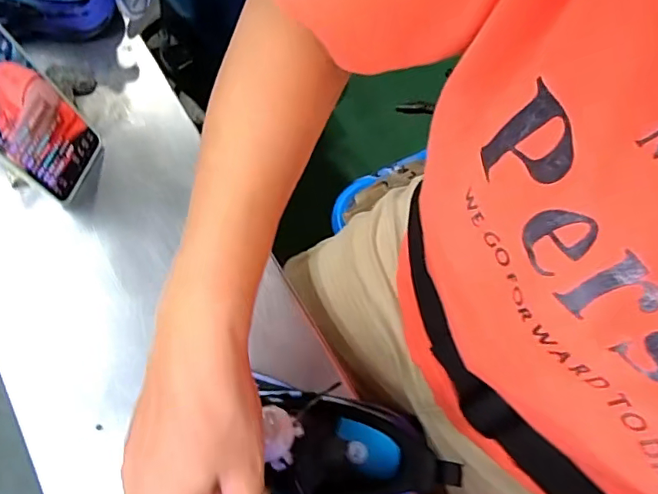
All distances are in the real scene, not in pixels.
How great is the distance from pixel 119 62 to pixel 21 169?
0.174 metres

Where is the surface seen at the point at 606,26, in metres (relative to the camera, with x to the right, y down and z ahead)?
(0.080, -0.065, 0.163)

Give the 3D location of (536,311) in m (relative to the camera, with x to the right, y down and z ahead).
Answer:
(0.084, 0.027, 0.219)

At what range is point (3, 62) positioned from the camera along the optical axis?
1.134 feet

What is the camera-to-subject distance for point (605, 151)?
0.178 m

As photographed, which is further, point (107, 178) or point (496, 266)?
point (107, 178)

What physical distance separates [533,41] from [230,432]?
18.8cm

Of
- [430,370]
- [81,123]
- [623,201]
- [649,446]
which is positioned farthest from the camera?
[81,123]

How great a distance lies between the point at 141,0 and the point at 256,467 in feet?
1.596

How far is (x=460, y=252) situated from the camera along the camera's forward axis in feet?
0.857

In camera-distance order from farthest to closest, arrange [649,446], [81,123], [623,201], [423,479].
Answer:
1. [81,123]
2. [423,479]
3. [649,446]
4. [623,201]

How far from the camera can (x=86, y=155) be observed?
0.432 metres

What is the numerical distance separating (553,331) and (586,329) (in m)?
0.012

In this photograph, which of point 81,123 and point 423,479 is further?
point 81,123

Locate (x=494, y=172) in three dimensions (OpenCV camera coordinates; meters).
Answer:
(0.065, -0.030, 0.216)

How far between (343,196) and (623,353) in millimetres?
436

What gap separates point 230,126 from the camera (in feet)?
0.815

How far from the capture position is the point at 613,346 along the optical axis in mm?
208

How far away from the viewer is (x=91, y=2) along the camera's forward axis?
1.533 ft

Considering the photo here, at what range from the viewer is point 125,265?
0.414m

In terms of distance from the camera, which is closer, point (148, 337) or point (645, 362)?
point (645, 362)

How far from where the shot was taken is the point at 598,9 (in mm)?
163
